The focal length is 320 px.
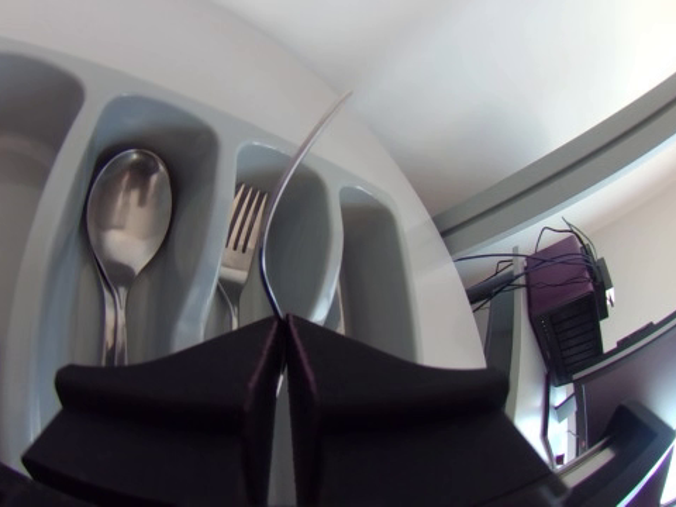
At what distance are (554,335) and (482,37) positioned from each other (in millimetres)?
722

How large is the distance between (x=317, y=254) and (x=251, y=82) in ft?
0.65

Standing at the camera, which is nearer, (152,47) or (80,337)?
(80,337)

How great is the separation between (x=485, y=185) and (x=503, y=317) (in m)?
0.34

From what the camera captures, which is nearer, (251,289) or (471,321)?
(251,289)

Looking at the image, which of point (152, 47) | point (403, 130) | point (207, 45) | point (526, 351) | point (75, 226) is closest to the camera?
point (75, 226)

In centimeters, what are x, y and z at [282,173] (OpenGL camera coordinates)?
(-2.9, 4.3, -16.6)

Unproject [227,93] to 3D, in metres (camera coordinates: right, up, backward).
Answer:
(-0.088, 0.134, -0.231)

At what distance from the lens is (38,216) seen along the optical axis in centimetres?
6.5

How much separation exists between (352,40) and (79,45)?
351 millimetres

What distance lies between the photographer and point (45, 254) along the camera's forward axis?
0.213ft

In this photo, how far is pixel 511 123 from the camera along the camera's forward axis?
1.820ft

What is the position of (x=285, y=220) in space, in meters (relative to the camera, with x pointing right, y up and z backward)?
(-0.030, 0.019, -0.181)

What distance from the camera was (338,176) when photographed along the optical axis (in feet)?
0.61

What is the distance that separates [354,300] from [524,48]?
0.51m

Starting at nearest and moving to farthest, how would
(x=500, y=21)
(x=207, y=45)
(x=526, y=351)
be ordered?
(x=207, y=45) → (x=500, y=21) → (x=526, y=351)

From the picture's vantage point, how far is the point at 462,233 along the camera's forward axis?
432mm

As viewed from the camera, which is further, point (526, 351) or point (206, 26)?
point (526, 351)

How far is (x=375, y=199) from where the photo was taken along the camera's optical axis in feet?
0.69

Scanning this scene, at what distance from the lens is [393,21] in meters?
0.35

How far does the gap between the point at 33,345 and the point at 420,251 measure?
358 millimetres

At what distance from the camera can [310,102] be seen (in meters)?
0.32

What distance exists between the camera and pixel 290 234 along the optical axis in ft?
0.58
